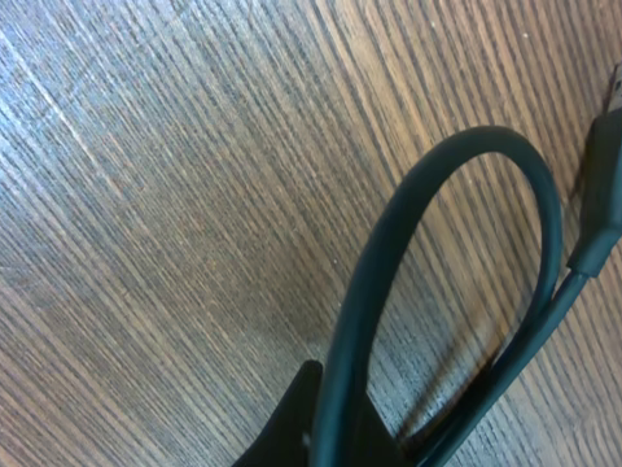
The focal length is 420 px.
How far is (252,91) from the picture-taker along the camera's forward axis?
0.303 feet

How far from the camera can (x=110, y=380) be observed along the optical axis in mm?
109

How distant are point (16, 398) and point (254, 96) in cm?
9.7

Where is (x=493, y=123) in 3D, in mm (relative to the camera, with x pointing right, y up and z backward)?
(43, 26, -97)

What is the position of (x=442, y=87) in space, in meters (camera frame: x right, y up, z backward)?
(0.030, 0.033, -0.094)

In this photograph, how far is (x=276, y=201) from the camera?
0.325 feet

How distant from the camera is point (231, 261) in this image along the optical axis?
0.336 ft

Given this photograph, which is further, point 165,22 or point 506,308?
point 506,308

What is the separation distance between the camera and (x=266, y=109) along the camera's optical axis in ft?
0.307

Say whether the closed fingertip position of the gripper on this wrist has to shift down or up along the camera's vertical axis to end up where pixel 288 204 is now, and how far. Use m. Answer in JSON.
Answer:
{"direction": "up", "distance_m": 0.041}

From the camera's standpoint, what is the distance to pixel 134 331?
106 mm

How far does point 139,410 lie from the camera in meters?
0.112

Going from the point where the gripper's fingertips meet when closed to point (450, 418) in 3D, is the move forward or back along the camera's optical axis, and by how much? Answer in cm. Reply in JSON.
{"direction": "forward", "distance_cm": 2.1}

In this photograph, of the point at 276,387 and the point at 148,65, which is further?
the point at 276,387

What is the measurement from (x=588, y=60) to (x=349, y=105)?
57mm

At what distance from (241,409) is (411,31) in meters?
0.102

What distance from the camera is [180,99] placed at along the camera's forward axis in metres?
0.092

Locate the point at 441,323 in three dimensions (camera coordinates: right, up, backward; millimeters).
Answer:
(35, -24, -110)

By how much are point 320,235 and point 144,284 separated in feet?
0.144

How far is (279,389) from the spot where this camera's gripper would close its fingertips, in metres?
0.022

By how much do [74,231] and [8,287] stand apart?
0.021 m

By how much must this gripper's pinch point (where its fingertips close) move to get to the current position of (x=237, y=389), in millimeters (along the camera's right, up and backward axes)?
(-23, -7, -17)

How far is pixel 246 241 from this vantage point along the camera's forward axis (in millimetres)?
101

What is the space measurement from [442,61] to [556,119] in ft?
0.104
